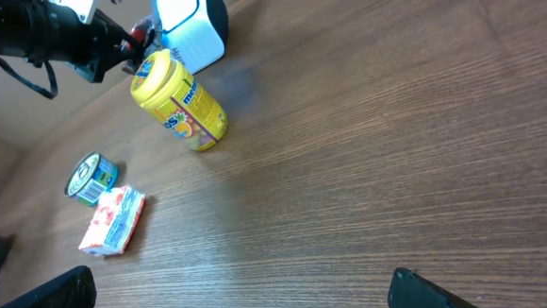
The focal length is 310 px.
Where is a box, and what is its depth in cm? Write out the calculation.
Location: (120, 206)
Opposite edges: (95, 213), (133, 230)
Apparent size = √((133 − 95)² + (230 − 213)²) = 42 px
Real size ≈ 4.5 cm
Depth = focal length × real size ÷ apparent size = 310 × 4.5 ÷ 42 = 33.2 cm
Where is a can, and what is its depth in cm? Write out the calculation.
Location: (92, 178)
Opposite edges: (77, 200), (106, 158)
Apparent size = √((106 − 77)² + (200 − 158)²) = 51 px
Real size ≈ 6.6 cm
Depth = focal length × real size ÷ apparent size = 310 × 6.6 ÷ 51 = 40.1 cm
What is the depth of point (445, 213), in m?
0.161
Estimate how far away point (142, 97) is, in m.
0.278
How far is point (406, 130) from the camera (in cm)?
20.1
